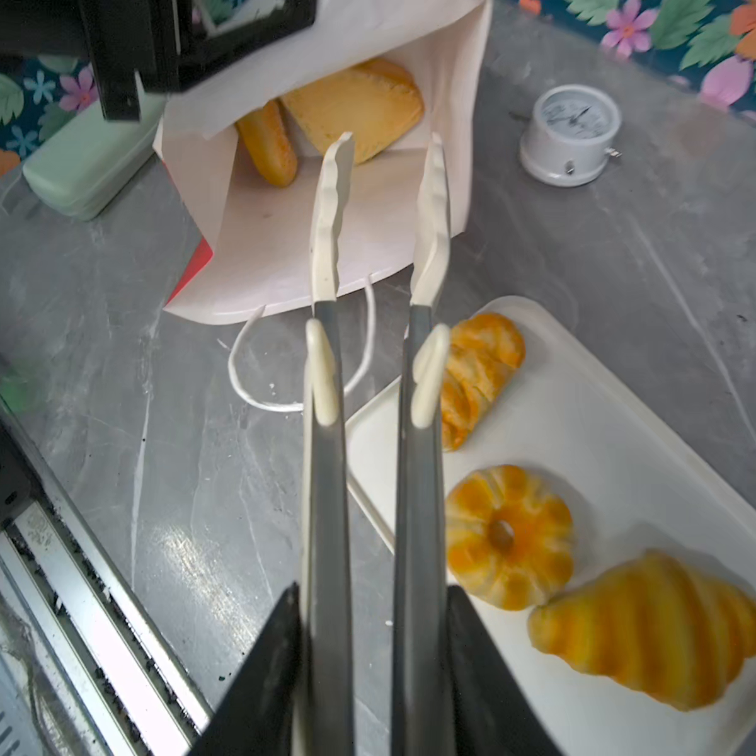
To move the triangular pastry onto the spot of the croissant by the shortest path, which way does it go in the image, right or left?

right

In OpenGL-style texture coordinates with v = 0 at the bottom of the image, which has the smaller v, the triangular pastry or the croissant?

the croissant

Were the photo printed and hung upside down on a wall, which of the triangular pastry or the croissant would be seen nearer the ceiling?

the croissant

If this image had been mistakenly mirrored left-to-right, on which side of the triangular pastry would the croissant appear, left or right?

left

